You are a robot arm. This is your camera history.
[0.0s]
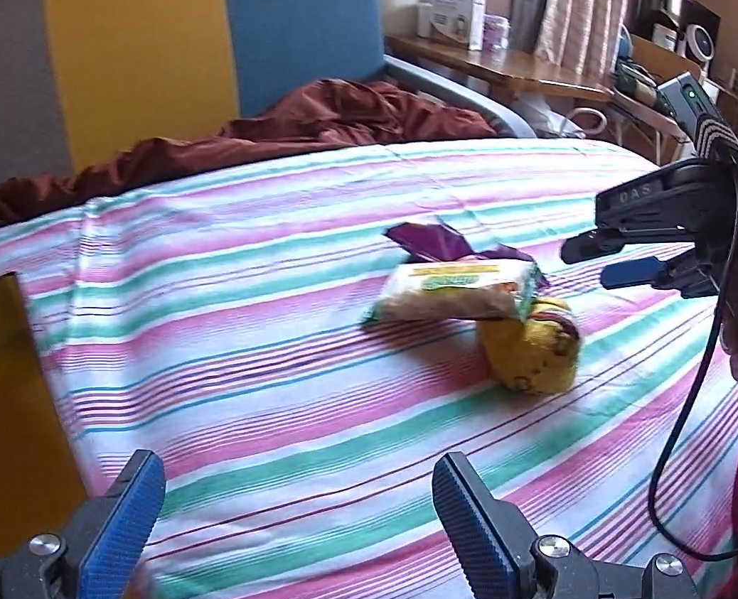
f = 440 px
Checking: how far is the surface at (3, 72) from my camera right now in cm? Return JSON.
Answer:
{"estimate_cm": 56.5}
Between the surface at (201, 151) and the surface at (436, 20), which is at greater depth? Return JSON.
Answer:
{"estimate": "surface at (436, 20)"}
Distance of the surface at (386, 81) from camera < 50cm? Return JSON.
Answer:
{"estimate": false}
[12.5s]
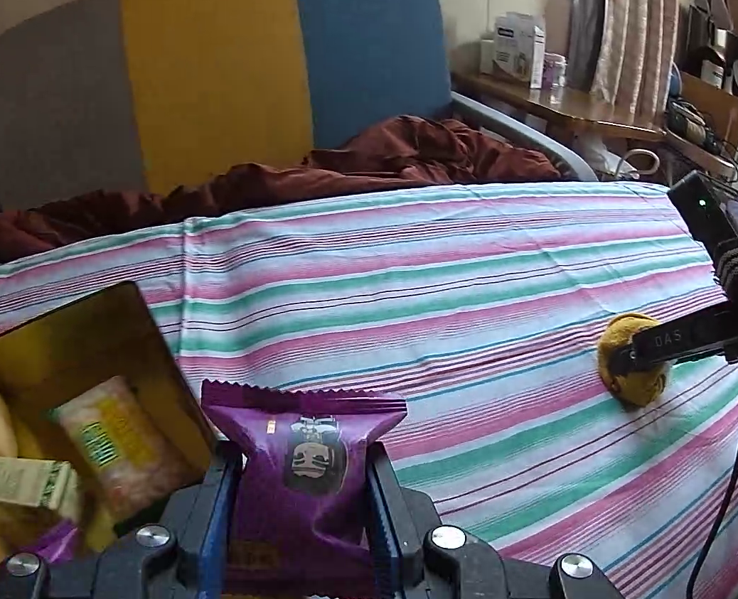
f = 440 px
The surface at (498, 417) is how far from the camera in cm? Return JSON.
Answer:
{"estimate_cm": 26.1}
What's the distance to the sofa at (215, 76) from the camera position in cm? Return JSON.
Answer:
{"estimate_cm": 80.3}
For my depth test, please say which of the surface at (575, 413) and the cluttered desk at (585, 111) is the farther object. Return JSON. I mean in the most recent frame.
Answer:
{"estimate": "cluttered desk at (585, 111)"}
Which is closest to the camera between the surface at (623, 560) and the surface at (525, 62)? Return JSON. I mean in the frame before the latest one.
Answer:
{"estimate": "surface at (623, 560)"}
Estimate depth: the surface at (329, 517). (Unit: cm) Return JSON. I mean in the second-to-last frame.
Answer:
{"estimate_cm": 18.1}
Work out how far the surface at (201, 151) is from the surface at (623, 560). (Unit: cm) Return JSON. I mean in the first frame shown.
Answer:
{"estimate_cm": 51.0}
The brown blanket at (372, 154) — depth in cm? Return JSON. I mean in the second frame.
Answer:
{"estimate_cm": 63.6}
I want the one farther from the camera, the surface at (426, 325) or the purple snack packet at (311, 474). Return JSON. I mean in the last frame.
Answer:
{"estimate": "surface at (426, 325)"}
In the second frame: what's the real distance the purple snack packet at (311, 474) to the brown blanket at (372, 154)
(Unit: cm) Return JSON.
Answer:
{"estimate_cm": 60.1}
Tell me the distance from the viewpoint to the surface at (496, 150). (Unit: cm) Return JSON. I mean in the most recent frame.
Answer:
{"estimate_cm": 76.3}
